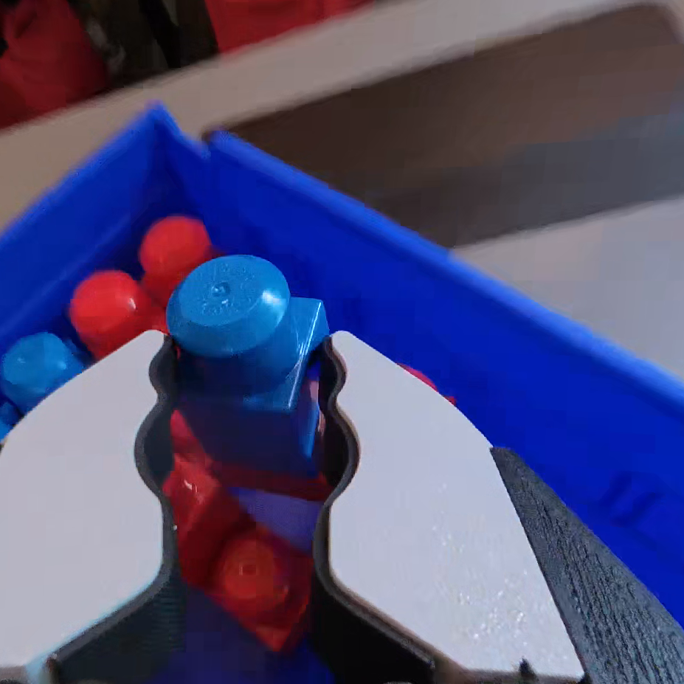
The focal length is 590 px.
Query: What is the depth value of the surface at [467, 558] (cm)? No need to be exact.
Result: roughly 8 cm
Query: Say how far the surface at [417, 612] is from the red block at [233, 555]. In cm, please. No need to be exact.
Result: roughly 13 cm
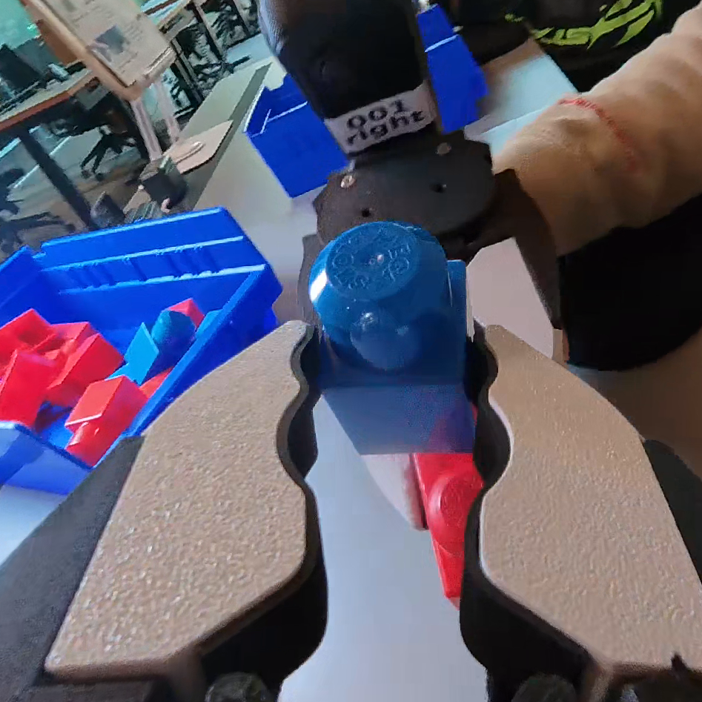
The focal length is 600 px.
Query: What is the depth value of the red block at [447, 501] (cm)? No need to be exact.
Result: roughly 16 cm
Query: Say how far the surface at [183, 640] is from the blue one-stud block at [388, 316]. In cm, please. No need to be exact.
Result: roughly 6 cm
